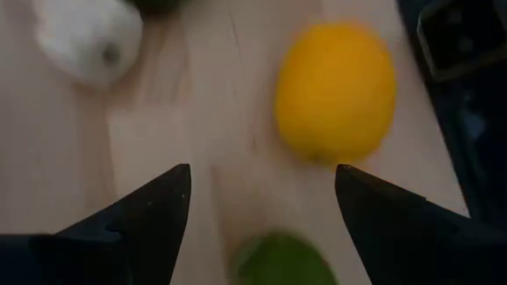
Would the test x > width / 2 evaluate to true for the yellow lemon? Yes.
With the gripper at the image centre, which of its sides is more likely to bump the yellow lemon, left or right? Right.
